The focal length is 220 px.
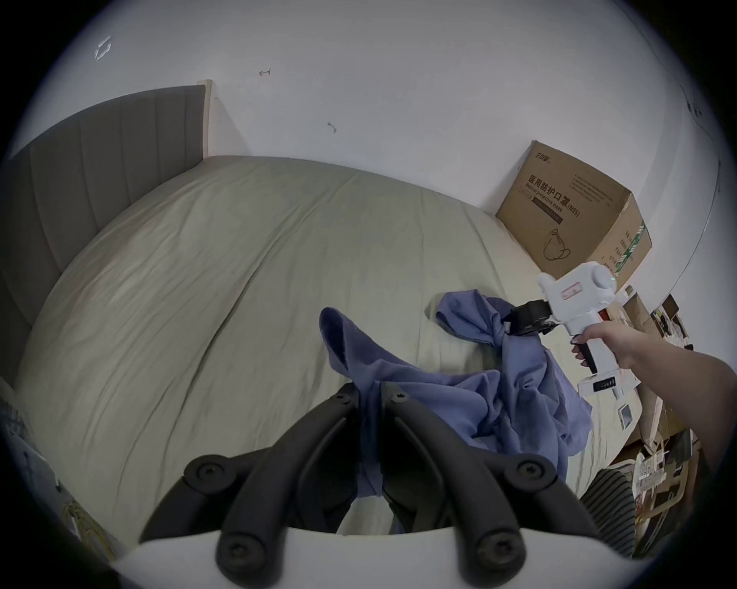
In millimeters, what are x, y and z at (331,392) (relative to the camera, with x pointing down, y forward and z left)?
(104, 217, 39)

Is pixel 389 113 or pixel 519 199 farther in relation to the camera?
pixel 519 199

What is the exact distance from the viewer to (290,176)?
62.5 cm

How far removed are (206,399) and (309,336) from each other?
0.467ft

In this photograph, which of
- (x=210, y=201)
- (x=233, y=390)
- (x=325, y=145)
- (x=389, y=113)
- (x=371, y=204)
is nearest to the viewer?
(x=233, y=390)

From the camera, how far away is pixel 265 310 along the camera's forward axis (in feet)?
0.870

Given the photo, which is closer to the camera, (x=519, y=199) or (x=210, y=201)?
(x=210, y=201)

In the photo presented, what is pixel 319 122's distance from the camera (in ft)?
2.320

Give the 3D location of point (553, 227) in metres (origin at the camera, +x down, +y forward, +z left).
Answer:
(-0.281, 0.665, -0.769)

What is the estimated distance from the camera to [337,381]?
0.228 metres

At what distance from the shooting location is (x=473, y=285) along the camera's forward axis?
1.436 ft

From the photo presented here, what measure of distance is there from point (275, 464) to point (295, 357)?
196 millimetres

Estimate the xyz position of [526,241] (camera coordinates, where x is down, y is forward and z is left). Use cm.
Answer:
(-25.3, 82.1, -73.0)

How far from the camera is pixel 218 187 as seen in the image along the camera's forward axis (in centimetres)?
48.2

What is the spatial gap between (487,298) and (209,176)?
0.871 m

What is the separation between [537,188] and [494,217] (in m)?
0.295

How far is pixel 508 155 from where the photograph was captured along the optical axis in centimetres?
79.7

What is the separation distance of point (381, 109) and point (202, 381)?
102.2 cm

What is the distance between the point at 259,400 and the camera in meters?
0.189

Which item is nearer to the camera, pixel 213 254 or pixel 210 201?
pixel 213 254

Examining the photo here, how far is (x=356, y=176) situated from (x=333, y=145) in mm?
208

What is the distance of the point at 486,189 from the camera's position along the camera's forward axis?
940mm

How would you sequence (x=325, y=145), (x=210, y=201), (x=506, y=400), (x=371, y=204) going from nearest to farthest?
(x=506, y=400) < (x=210, y=201) < (x=371, y=204) < (x=325, y=145)
